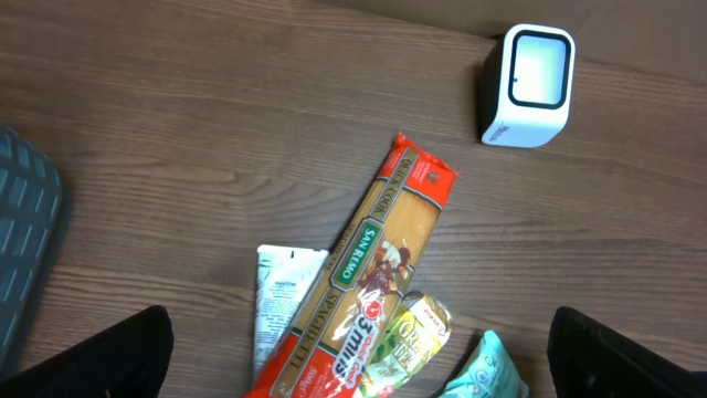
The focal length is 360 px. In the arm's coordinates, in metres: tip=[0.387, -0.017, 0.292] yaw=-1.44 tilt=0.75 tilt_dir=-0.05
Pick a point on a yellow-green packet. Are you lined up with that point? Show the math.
Yellow-green packet: at (415, 337)
Going straight down, the gripper lands at: (310, 309)
Error right in the picture ≈ 0.101 m
Error up in the picture ≈ -0.026 m
Picture right, in the arm's axes = (cos(yaw), sin(yaw)) = (cos(-1.44), sin(-1.44)) = (0.130, -0.991)
Picture up, in the arm's axes = (-sin(yaw), cos(yaw)) = (0.991, 0.130)
Move = error right × picture right + error up × picture up = 0.101 × (0.130, -0.991) + (-0.026) × (0.991, 0.130) = (-0.013, -0.103) m
Goal = tip + move = (0.387, -0.017) + (-0.013, -0.103) = (0.374, -0.120) m
Distance to move = √((-0.013)² + (-0.103)²) = 0.104 m
Lined up (within 0.02 m)? 0.104 ≥ 0.02, so no
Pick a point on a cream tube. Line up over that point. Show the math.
Cream tube: at (288, 264)
Going straight down, the gripper lands at: (310, 309)
Error right in the picture ≈ -0.022 m
Error up in the picture ≈ 0.043 m
Picture right, in the arm's axes = (cos(yaw), sin(yaw)) = (cos(-1.44), sin(-1.44)) = (0.130, -0.991)
Picture up, in the arm's axes = (-sin(yaw), cos(yaw)) = (0.991, 0.130)
Move = error right × picture right + error up × picture up = -0.022 × (0.130, -0.991) + 0.043 × (0.991, 0.130) = (0.040, 0.027) m
Goal = tip + move = (0.387, -0.017) + (0.040, 0.027) = (0.427, 0.010) m
Distance to move = √(0.040² + 0.027²) = 0.048 m
Lined up to begin with (within 0.02 m)? 0.048 ≥ 0.02, so no
